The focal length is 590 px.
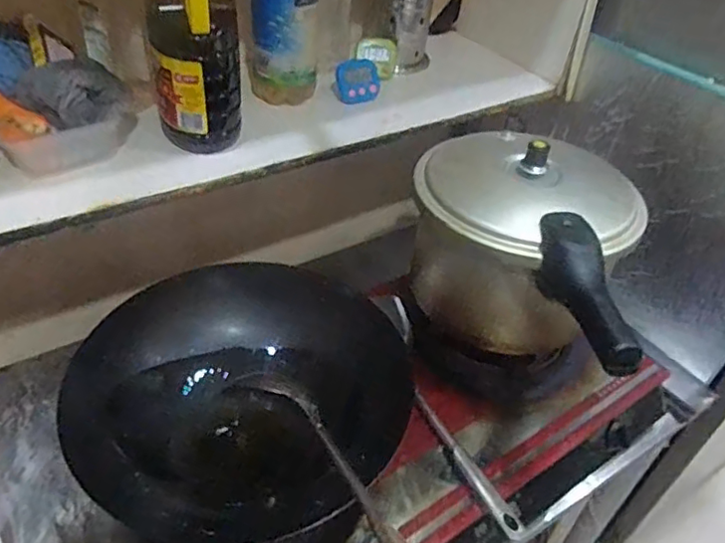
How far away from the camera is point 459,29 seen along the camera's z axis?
3.649 feet

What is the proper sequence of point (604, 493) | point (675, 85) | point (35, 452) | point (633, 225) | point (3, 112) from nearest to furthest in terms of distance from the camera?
point (3, 112) → point (633, 225) → point (35, 452) → point (675, 85) → point (604, 493)

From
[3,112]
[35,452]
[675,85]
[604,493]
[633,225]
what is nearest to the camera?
[3,112]

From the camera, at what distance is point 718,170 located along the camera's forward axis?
0.843 m

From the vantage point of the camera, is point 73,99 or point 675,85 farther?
point 675,85

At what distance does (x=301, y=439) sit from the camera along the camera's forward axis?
0.627 meters

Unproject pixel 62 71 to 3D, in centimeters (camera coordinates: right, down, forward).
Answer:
(-33.1, -22.1, 64.5)

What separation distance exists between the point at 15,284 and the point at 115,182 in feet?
1.152

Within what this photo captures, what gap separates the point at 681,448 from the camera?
1.147 m

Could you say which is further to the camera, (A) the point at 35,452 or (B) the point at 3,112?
(A) the point at 35,452

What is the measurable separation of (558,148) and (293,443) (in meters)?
0.487

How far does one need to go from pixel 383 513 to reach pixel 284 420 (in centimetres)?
16.0

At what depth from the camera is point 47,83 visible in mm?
633

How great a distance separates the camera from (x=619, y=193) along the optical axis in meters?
0.726

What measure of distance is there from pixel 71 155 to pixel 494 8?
0.740 metres

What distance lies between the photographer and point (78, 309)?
1103 mm

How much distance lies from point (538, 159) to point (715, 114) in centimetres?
30.9

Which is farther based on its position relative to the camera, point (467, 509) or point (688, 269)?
point (688, 269)

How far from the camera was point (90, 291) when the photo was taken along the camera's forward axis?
111.5 cm

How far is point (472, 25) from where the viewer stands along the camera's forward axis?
1.083 metres

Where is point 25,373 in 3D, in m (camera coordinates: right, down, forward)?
(-0.496, 0.150, 0.860)

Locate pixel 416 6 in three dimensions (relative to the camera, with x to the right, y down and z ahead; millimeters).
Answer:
(85, -417, 930)

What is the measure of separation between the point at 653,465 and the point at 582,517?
18.8 cm
